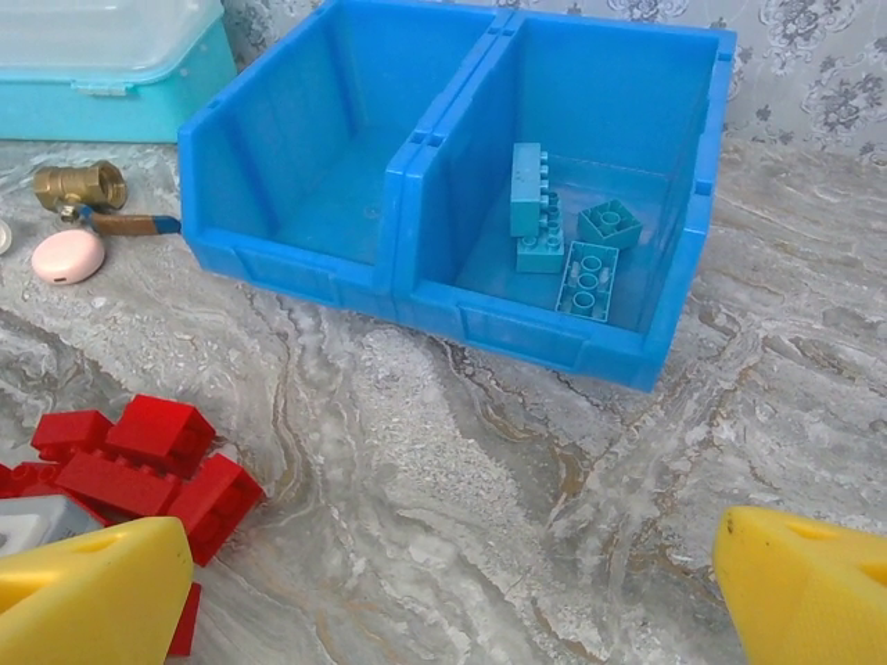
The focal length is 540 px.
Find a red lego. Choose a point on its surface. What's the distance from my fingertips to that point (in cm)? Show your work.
Where the fingertips would meet: at (451, 537), depth ≈ 9.3 cm
Red lego: at (161, 432), depth ≈ 29.2 cm
Forward = object depth - fingertip depth = 29.2 - 9.3 = 19.9 cm
Right of the fingertips ≈ -15.5 cm
Down from the fingertips ≈ 1.9 cm
Distance = √(forward² + right² + down²) = √(19.9² + (-15.5)² + 1.9²) = 25.3 cm
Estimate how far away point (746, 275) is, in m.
0.375
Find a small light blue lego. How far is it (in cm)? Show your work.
Position in the image: (607, 225)
Opposite edges: (578, 224), (640, 224)
Size in the image = 640 - 578 = 62 px
Physical size ≈ 4.3 cm
Distance from the camera = focal length × physical size / size in the image = 540 × 4.3 / 62 = 37.5 cm
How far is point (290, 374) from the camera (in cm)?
34.8
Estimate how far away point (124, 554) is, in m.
0.077
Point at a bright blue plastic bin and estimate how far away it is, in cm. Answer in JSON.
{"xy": [347, 169], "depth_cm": 46.9}
